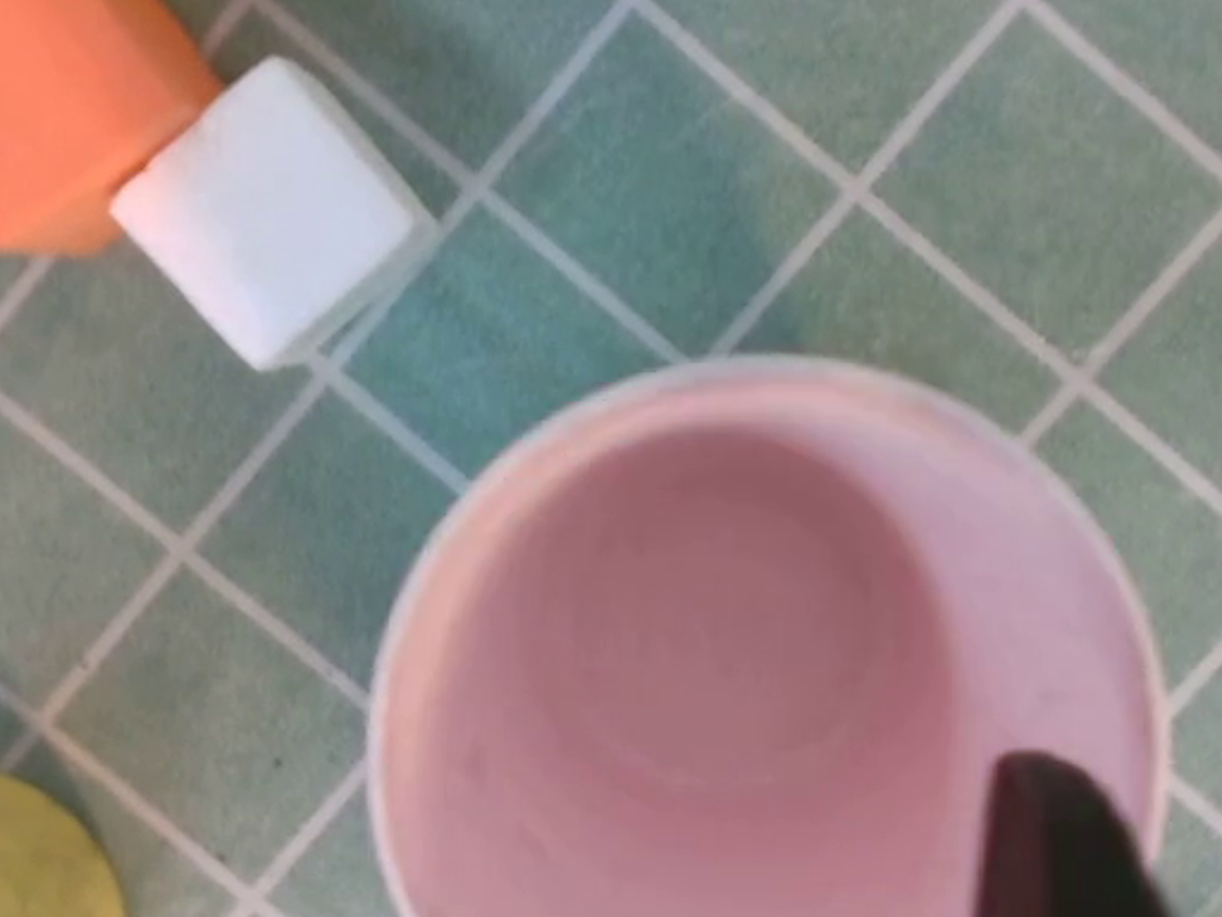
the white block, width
38 mm
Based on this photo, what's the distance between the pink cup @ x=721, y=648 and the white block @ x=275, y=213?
104 mm
